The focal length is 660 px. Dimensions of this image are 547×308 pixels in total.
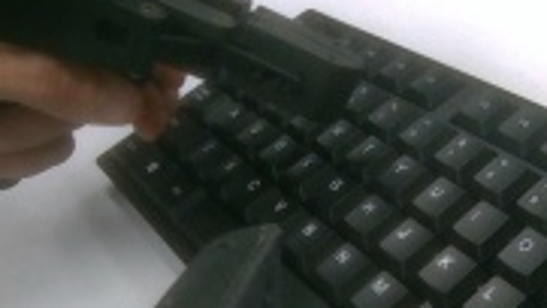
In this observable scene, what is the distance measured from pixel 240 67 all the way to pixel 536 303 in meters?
0.12

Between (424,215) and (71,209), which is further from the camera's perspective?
(71,209)

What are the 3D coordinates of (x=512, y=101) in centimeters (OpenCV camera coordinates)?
(8.6, -2.0, 23.0)

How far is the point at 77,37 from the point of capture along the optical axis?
0.682 ft

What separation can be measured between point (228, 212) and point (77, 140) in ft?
0.46

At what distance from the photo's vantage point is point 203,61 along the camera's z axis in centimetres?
21.4

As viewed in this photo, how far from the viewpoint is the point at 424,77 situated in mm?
255

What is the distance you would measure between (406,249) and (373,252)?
1.3 centimetres

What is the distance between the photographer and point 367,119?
0.25 meters

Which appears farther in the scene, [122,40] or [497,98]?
[497,98]

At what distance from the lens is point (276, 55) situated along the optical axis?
0.721ft

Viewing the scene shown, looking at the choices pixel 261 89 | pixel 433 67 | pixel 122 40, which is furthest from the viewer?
pixel 433 67

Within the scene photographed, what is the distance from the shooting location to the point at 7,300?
0.29 meters

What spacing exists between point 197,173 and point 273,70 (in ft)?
0.23

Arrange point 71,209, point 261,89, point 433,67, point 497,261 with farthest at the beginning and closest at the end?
point 71,209 → point 433,67 → point 261,89 → point 497,261

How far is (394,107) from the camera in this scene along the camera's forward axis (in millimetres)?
250

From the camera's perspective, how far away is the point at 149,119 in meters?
0.25

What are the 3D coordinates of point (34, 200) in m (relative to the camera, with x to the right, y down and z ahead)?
(-0.110, 0.023, 0.336)

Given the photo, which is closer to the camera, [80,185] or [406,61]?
[406,61]

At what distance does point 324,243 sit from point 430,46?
0.464 feet

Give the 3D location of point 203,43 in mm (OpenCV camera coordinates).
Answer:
(-20, -33, 211)

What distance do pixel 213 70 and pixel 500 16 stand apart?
163 millimetres

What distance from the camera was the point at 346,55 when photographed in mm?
224
